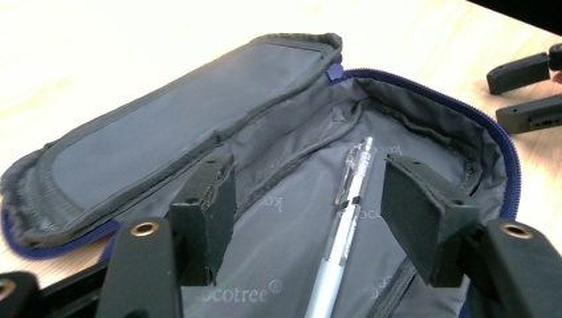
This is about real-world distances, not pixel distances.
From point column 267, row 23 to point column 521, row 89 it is 9.9 in.
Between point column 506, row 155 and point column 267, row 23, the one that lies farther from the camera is point column 267, row 23.
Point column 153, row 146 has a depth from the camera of 6.4 in.
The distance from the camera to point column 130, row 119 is 7.4 in.
